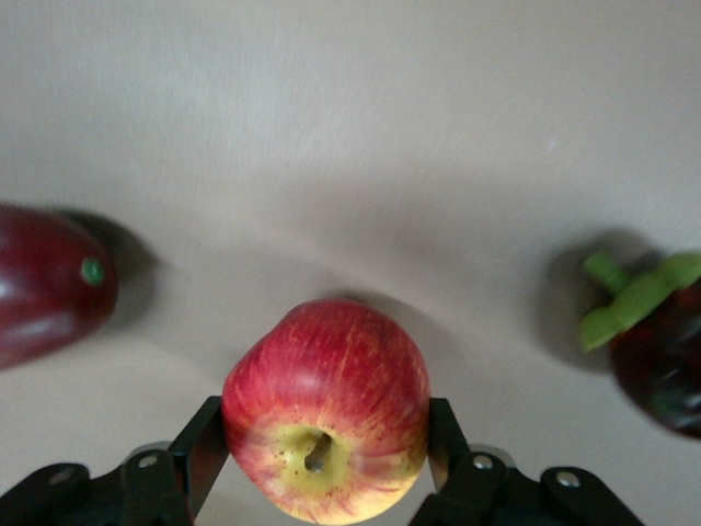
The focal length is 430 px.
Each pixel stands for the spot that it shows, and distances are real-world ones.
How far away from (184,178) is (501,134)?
0.135 meters

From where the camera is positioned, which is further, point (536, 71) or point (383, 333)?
point (536, 71)

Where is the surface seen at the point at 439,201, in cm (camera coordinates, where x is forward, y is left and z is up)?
(17.9, -3.6, 2.8)

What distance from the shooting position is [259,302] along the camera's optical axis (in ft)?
0.635

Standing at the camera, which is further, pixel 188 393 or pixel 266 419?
pixel 188 393

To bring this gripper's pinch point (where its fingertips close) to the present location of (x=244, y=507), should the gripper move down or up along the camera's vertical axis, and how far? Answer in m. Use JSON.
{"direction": "down", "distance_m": 0.062}

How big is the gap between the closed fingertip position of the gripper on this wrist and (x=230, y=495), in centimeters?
9.2

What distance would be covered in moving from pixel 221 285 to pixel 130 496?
109 mm

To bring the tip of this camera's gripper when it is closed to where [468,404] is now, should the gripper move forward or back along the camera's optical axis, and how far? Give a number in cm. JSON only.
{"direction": "forward", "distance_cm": 3.3}

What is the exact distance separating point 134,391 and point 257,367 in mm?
112

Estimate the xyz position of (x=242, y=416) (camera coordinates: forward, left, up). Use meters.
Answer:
(0.133, 0.035, -0.047)

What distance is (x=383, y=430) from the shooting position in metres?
0.123

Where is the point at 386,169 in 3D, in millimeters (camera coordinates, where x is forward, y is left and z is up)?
(178, -13, 41)

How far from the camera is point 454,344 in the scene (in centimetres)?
19.2

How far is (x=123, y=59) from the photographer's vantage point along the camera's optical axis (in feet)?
0.575

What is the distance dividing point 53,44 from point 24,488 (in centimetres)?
17.1

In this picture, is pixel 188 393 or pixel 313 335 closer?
pixel 313 335

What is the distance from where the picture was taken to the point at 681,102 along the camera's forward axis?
0.165 m

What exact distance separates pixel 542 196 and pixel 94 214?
0.640ft

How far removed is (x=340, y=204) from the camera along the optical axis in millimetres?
182

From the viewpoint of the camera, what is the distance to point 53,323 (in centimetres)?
15.0

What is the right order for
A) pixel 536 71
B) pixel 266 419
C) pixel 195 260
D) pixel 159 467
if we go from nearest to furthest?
pixel 159 467, pixel 266 419, pixel 536 71, pixel 195 260

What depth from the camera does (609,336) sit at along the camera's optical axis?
0.528ft

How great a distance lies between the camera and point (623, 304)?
0.510 ft

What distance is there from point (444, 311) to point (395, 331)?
0.054 metres

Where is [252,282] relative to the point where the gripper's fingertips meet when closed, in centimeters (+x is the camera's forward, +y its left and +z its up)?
(2.7, 3.5, 5.6)

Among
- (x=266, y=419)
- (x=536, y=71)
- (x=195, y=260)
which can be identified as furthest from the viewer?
(x=195, y=260)
